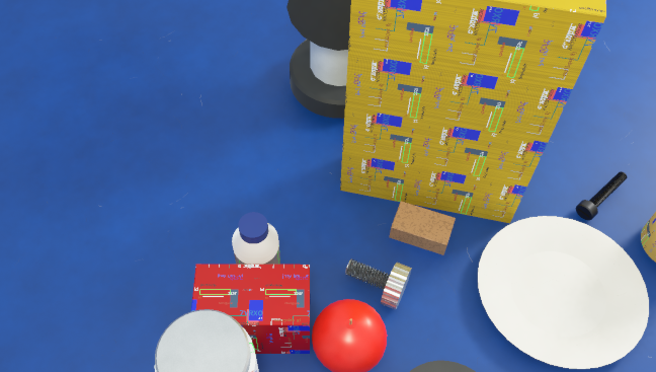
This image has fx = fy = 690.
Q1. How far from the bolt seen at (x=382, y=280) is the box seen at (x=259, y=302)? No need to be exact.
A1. Around 0.14 m.

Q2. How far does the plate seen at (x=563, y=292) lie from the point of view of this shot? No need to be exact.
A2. 0.77 m, roughly.

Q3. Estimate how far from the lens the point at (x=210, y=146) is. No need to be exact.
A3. The camera is 0.88 m from the point at (x=210, y=146).

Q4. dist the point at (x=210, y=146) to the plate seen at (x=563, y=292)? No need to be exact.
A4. That's roughly 0.45 m.

